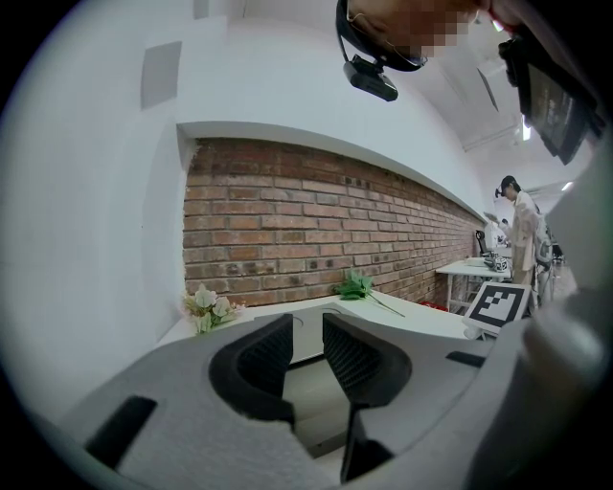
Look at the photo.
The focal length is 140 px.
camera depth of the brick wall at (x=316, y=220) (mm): 624
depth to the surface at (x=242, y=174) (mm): 524
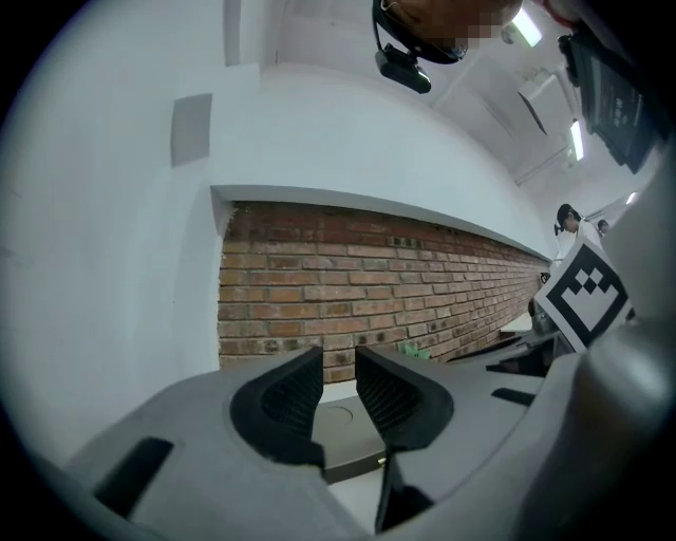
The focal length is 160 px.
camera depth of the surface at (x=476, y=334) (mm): 736
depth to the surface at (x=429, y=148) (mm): 787
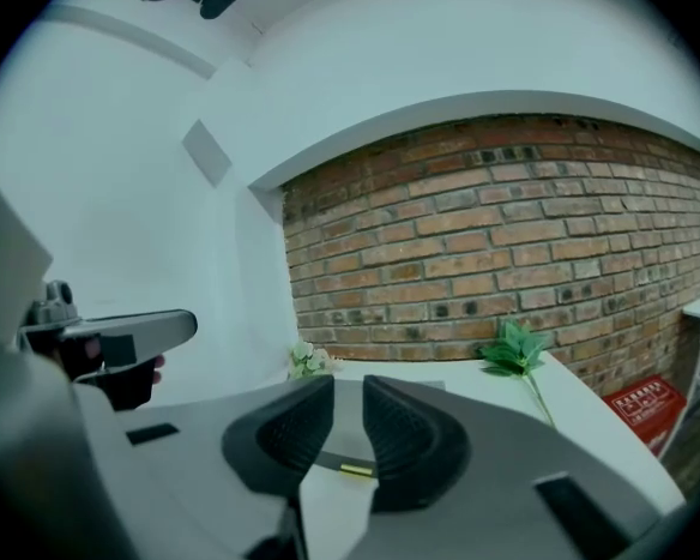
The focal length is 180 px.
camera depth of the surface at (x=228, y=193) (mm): 528
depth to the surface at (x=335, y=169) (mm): 581
